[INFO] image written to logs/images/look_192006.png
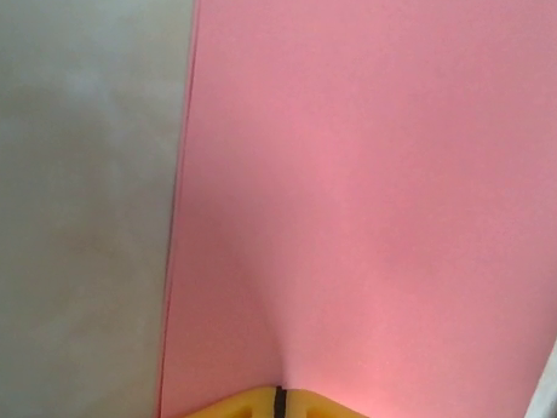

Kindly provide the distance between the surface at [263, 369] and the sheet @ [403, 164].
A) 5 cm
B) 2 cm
A) 5 cm
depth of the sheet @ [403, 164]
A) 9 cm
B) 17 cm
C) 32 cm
A) 9 cm
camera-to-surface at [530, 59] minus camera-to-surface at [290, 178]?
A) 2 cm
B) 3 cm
B) 3 cm
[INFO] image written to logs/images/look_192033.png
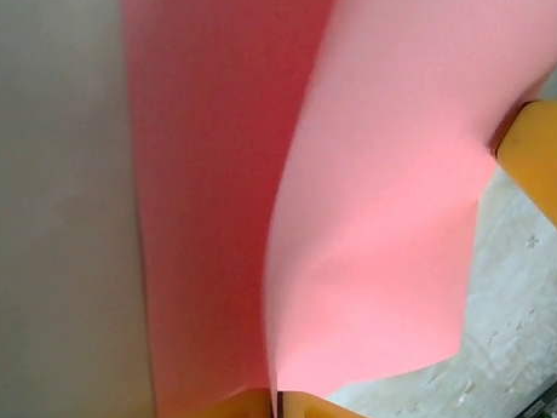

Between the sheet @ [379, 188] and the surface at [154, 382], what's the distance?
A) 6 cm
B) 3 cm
A) 6 cm
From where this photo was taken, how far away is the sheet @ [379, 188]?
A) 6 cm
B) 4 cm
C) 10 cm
C) 10 cm
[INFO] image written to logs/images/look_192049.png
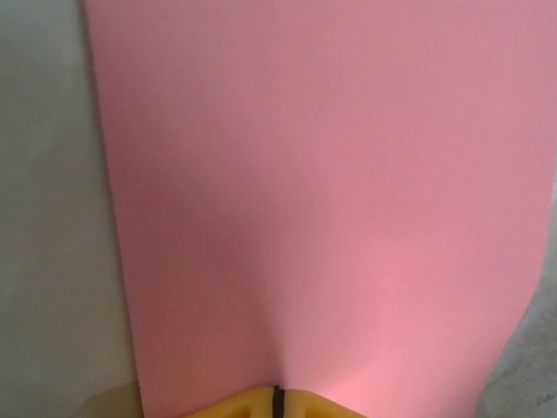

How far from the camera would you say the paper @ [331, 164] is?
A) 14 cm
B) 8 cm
B) 8 cm
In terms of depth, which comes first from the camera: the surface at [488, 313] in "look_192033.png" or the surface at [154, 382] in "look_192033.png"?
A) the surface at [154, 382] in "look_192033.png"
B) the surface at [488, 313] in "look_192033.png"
A) the surface at [154, 382] in "look_192033.png"
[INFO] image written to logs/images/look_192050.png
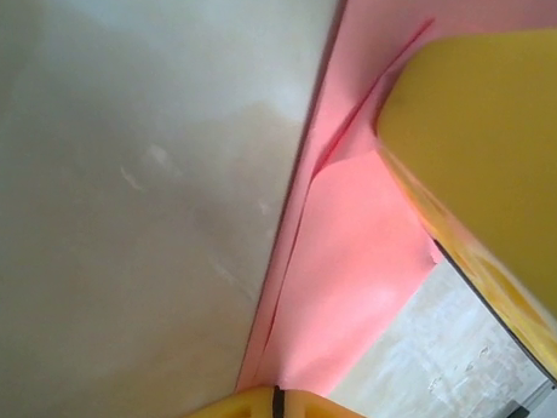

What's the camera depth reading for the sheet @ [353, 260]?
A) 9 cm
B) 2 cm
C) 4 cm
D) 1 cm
A) 9 cm
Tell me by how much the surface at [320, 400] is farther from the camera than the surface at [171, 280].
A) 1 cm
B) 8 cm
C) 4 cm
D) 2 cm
D) 2 cm
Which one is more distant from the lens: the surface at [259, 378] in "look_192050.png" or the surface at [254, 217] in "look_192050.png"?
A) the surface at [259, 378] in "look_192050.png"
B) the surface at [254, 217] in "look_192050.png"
A) the surface at [259, 378] in "look_192050.png"
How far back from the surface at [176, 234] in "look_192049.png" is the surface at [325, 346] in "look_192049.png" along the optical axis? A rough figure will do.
3 cm.
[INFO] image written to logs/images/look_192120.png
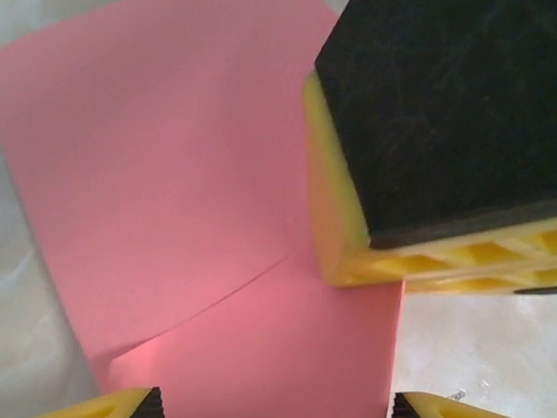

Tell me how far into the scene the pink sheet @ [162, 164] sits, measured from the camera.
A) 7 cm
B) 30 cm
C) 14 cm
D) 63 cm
C) 14 cm
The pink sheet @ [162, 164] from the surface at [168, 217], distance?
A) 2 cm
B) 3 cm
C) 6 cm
A) 2 cm
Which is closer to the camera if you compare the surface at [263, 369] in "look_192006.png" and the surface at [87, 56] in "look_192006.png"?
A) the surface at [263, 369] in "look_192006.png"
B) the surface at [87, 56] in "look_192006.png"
B) the surface at [87, 56] in "look_192006.png"
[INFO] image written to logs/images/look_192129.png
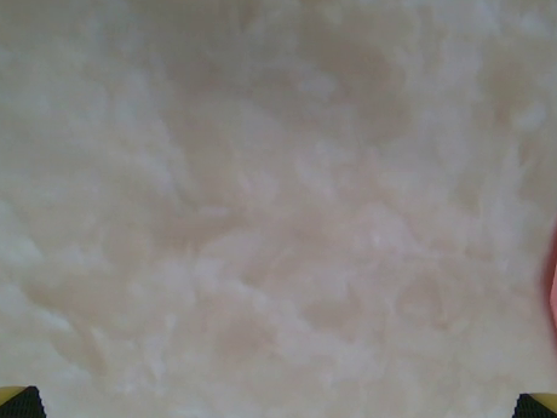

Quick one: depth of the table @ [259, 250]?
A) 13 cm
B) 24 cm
B) 24 cm
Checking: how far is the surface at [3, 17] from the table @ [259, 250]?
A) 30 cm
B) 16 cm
B) 16 cm
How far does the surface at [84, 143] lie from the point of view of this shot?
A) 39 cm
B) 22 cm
B) 22 cm
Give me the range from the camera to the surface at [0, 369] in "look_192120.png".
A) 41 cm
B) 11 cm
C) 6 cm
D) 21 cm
B) 11 cm
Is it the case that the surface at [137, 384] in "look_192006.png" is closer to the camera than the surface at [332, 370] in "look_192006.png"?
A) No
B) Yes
B) Yes
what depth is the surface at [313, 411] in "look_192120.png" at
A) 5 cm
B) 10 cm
B) 10 cm
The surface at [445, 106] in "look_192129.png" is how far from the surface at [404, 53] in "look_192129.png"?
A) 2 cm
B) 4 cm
B) 4 cm
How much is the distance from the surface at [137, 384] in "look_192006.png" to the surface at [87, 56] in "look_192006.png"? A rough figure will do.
5 cm.
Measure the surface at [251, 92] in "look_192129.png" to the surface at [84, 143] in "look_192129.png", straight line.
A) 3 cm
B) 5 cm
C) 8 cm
C) 8 cm
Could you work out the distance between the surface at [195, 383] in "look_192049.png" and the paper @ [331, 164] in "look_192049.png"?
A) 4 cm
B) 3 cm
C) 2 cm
A) 4 cm
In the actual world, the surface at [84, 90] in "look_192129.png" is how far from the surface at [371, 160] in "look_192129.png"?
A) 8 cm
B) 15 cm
B) 15 cm
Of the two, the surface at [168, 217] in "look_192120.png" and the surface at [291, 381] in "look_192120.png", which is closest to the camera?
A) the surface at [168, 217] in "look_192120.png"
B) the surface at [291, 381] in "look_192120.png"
B) the surface at [291, 381] in "look_192120.png"
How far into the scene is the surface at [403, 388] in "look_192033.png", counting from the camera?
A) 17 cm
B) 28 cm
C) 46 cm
A) 17 cm
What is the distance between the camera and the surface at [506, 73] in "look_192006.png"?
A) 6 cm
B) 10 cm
B) 10 cm
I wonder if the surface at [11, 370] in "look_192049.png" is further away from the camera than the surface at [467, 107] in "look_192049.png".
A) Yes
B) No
B) No
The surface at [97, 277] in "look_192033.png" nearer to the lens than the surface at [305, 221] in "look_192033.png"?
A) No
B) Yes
B) Yes
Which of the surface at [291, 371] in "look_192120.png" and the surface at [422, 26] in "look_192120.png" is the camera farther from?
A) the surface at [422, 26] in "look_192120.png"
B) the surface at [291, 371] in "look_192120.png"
B) the surface at [291, 371] in "look_192120.png"
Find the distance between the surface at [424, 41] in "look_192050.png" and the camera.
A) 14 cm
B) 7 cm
B) 7 cm
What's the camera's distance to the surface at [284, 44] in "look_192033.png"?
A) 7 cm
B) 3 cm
A) 7 cm
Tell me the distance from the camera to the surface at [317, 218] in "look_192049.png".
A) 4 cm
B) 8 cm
B) 8 cm
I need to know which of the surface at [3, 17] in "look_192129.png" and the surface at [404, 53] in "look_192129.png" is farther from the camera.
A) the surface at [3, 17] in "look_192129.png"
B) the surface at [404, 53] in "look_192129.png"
B) the surface at [404, 53] in "look_192129.png"
